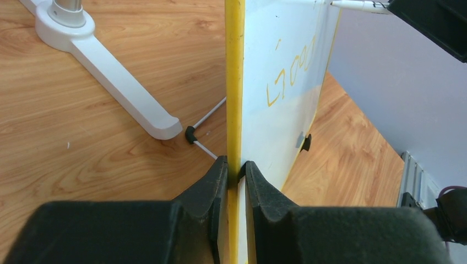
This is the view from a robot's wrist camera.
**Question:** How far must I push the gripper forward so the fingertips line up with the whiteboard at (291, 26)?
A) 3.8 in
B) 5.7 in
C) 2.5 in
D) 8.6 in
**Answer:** C

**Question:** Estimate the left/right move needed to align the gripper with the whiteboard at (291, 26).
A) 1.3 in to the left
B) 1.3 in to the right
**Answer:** B

